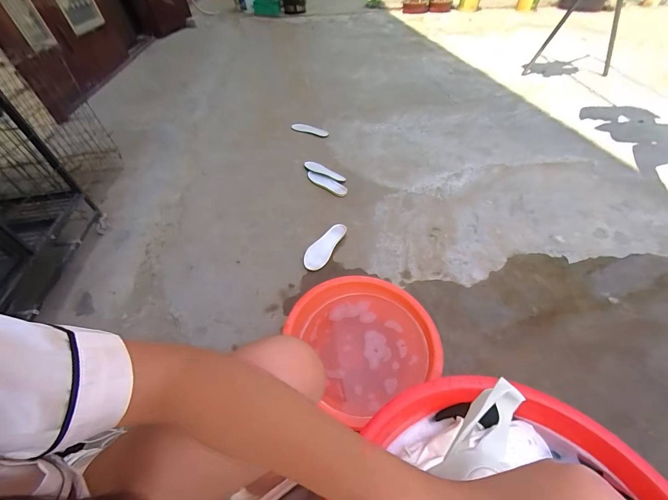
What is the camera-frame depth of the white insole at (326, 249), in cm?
101.9
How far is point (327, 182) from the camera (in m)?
1.288
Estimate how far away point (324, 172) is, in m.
1.335
